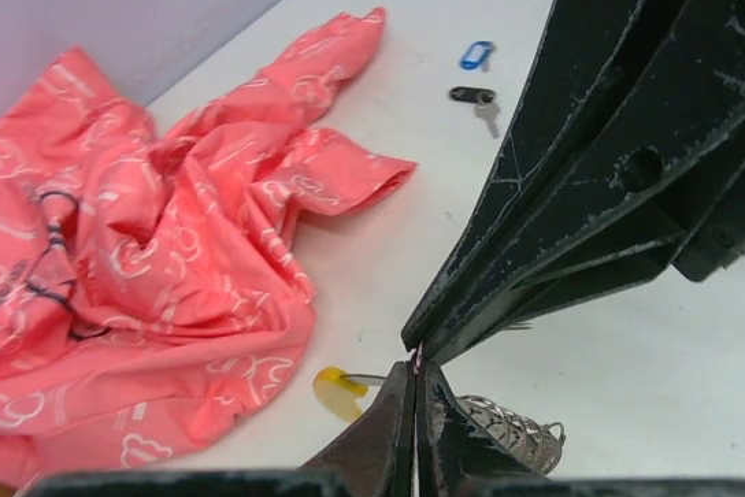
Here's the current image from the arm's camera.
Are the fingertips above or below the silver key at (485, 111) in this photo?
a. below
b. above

a.

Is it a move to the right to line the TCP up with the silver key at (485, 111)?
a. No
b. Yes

b.

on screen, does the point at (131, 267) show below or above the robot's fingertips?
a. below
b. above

b.

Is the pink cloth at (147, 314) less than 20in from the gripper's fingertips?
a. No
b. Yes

b.

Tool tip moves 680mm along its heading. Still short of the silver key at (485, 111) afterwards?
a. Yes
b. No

b.

